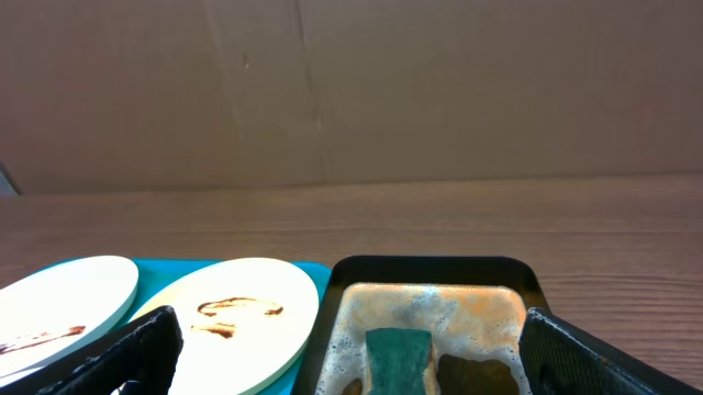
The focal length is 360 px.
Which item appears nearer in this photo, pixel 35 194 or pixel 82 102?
pixel 82 102

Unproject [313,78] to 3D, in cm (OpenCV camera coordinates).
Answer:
(-5.5, -18.9, 57.1)

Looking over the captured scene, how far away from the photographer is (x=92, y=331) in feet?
1.13

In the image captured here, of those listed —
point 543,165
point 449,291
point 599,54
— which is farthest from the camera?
point 543,165

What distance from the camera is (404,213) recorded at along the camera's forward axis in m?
0.53

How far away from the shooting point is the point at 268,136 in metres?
0.63

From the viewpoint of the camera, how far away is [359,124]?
1.945 ft

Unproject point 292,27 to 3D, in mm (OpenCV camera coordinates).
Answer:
(-85, -257, 541)

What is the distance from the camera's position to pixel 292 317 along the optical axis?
35.1 cm

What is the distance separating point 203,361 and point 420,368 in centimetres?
19.0

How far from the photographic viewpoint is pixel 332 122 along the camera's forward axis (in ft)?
1.97

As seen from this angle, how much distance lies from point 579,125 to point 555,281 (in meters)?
0.29

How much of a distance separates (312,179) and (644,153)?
528 mm

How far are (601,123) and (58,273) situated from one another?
2.540 ft

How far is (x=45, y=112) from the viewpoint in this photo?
701 mm

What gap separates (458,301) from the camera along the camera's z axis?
341 millimetres

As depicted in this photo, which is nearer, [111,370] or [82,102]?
[111,370]
